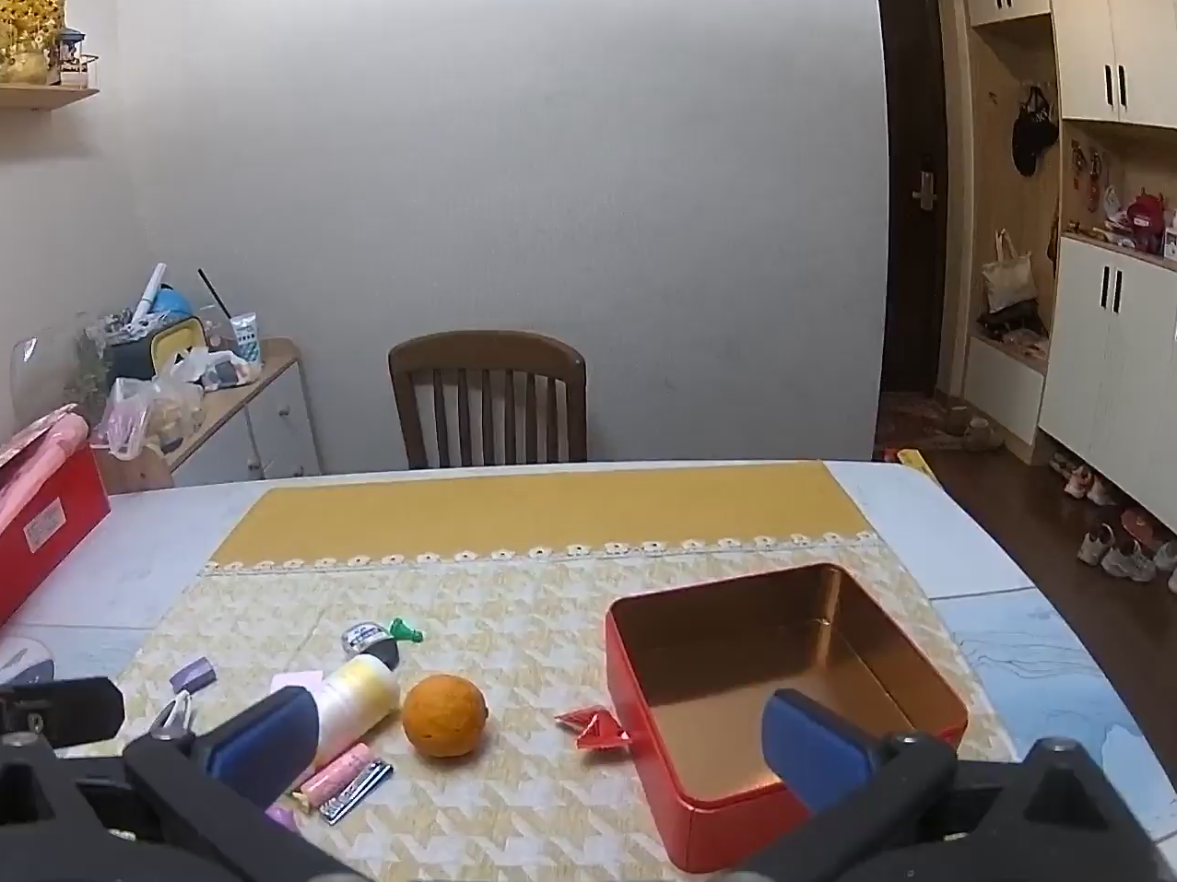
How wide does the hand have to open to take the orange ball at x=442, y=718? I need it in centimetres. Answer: ~5.3 cm
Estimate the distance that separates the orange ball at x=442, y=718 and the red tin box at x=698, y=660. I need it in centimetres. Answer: ~18.9 cm
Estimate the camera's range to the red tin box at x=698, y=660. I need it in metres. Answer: ~0.480 m
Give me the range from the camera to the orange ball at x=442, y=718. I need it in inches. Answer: ~15.9 in
